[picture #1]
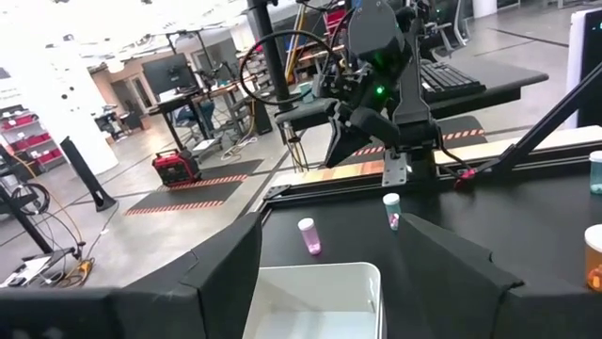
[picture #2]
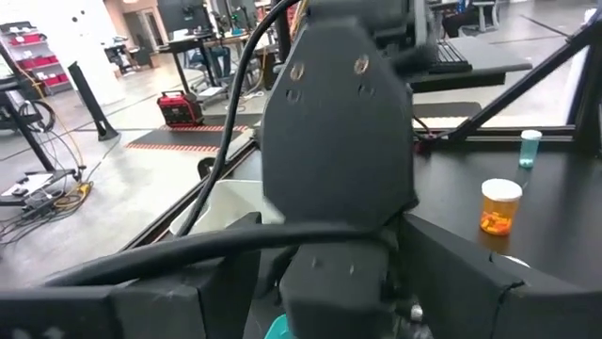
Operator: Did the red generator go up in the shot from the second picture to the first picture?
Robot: no
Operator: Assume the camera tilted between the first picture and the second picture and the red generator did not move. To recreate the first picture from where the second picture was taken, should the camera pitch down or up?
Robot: up
